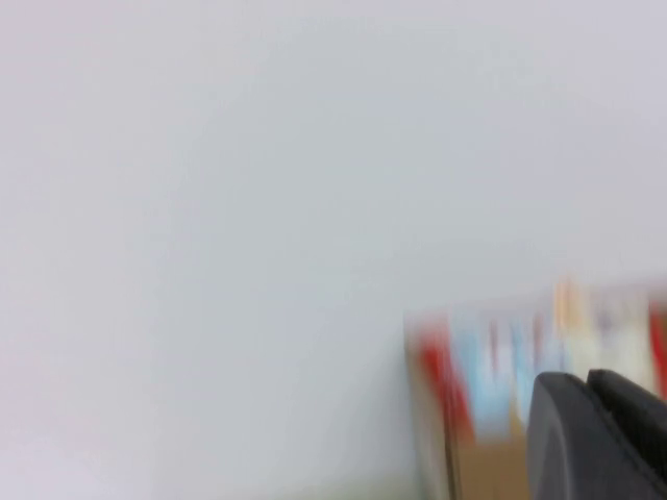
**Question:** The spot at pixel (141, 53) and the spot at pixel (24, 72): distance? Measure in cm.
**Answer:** 11.0 centimeters or so.

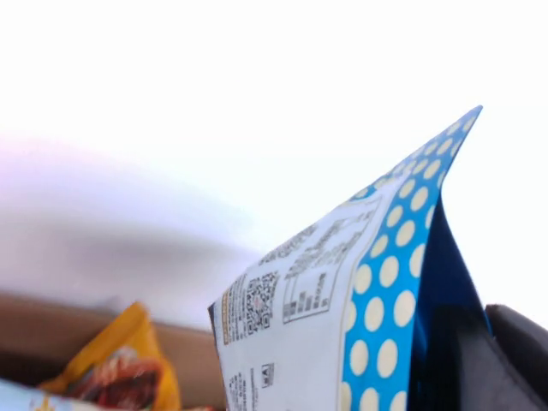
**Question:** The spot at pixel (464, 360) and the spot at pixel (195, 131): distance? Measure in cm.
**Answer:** 25.4 centimeters or so.

